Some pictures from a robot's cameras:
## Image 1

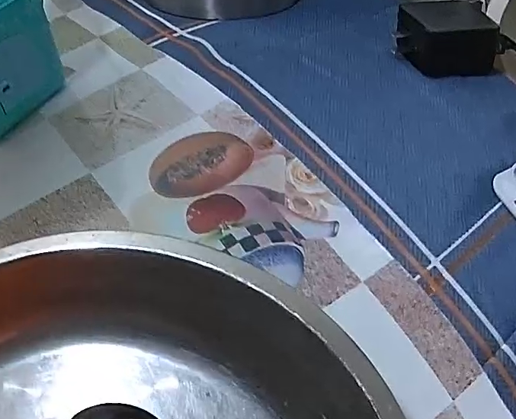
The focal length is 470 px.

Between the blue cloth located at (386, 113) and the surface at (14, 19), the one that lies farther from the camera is the blue cloth located at (386, 113).
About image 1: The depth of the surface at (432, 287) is 0.20 meters.
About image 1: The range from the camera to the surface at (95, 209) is 0.21 meters.
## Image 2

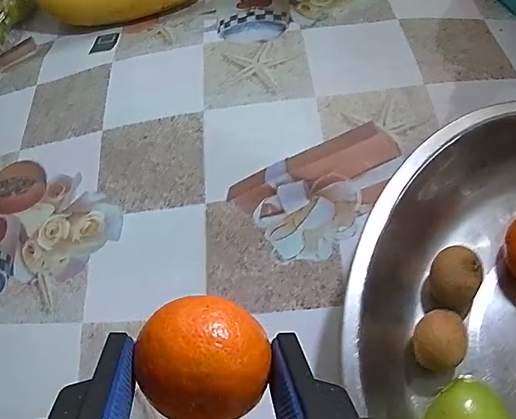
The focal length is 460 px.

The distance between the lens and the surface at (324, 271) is 0.22 meters.
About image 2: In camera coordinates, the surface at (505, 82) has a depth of 0.25 meters.
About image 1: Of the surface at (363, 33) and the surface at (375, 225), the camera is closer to the surface at (375, 225).
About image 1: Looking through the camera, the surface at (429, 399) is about 0.16 meters away.
